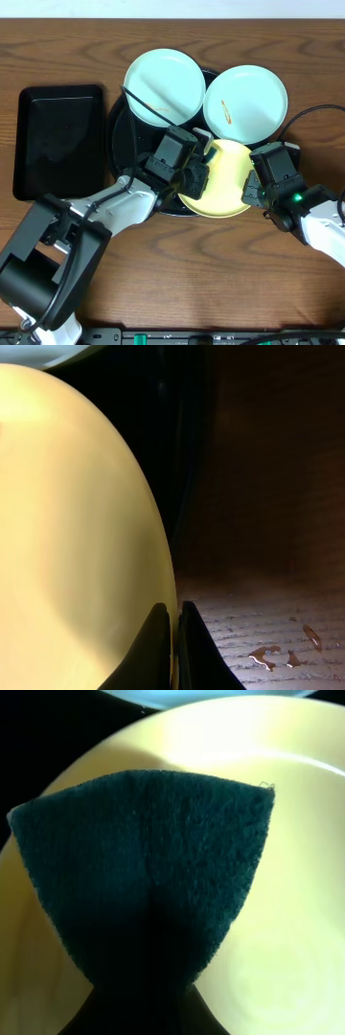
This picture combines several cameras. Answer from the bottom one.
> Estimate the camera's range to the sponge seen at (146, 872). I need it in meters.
0.071 m
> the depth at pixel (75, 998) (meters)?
0.100 m
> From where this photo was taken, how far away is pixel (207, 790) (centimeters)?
7.0 cm
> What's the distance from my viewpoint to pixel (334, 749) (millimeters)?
119 mm
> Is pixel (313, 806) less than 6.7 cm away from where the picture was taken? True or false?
false
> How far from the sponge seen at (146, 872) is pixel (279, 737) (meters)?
0.078 m
